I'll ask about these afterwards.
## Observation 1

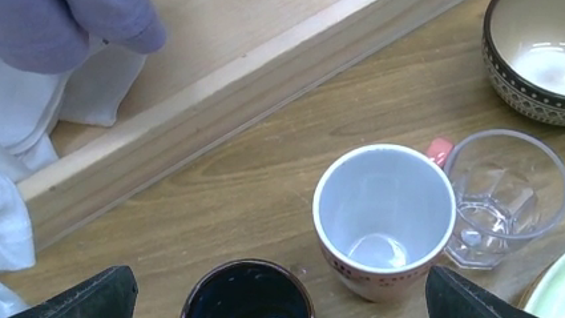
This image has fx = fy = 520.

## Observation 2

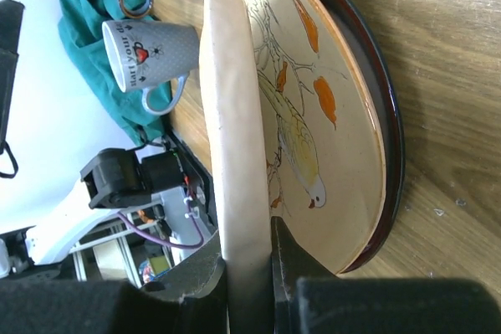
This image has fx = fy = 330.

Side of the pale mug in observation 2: left.
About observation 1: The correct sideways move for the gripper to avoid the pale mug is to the left.
